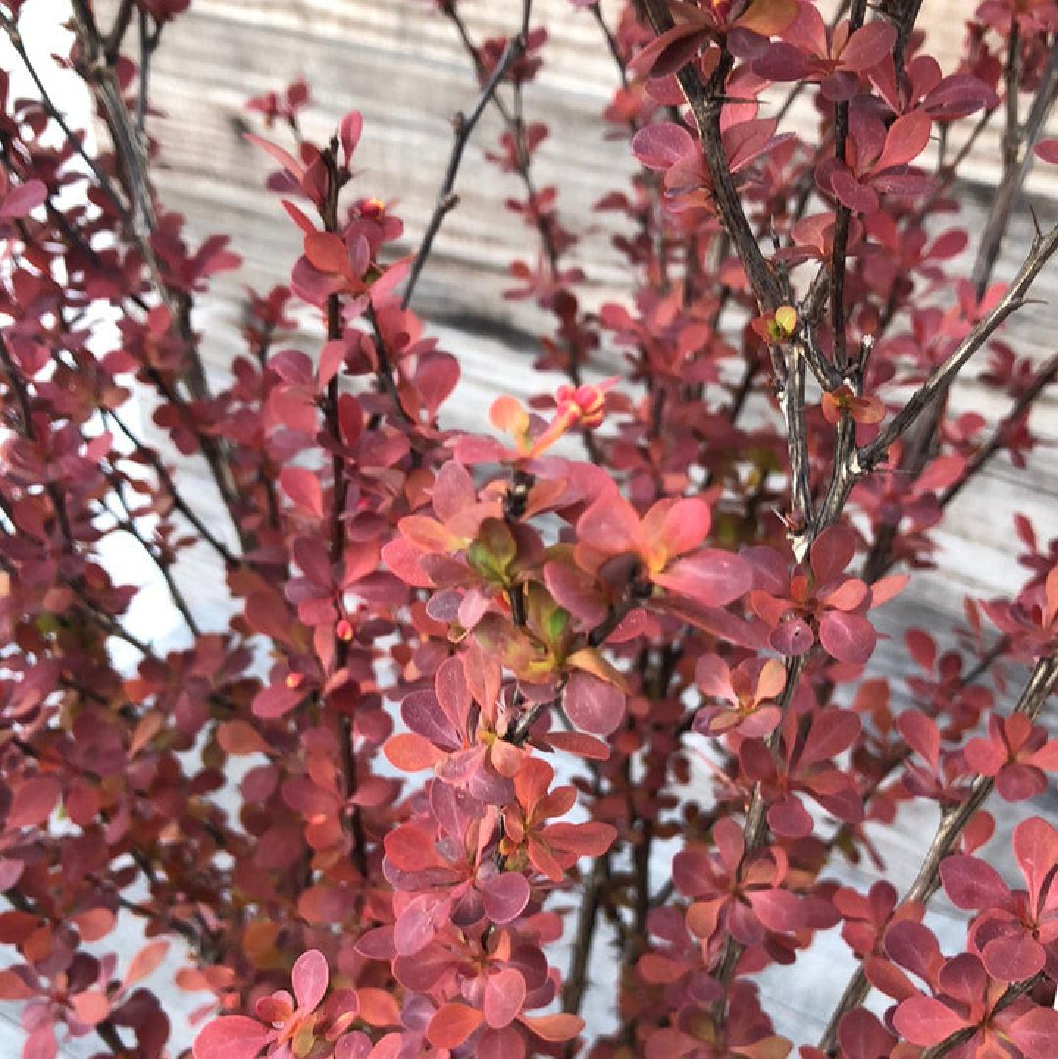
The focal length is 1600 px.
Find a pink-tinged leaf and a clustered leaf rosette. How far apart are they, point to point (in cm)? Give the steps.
Pink-tinged leaf: at (709, 577), depth ≈ 28.7 cm
Clustered leaf rosette: at (744, 895), depth ≈ 41.2 cm
Offset across the image ≈ 8.9 cm
Depth offset = 41.2 - 28.7 = 12.5 cm
Straight-line distance = √(offset across the image² + depth offset²) = √(8.9² + 12.5²) = 15.3 cm
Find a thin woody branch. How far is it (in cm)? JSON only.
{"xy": [457, 157], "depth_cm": 49.9}
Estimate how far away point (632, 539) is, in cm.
28.9
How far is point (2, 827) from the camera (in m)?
0.478
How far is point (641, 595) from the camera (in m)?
0.292
